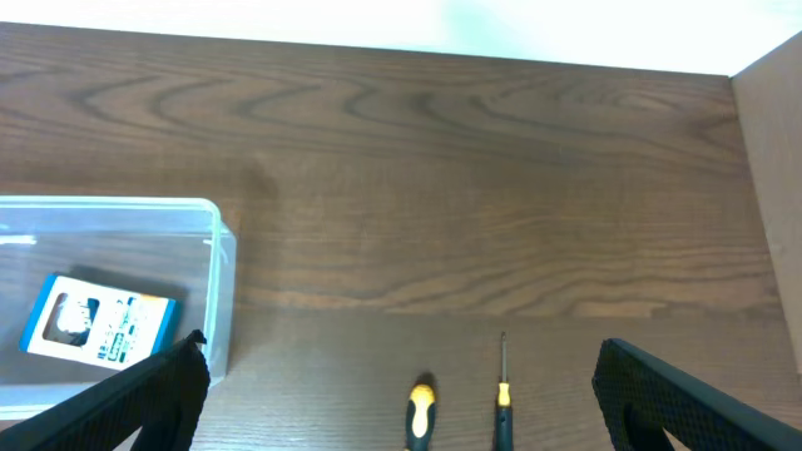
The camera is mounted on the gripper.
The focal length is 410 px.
the screwdriver located at [505, 405] distance (gripper tips):
39 cm
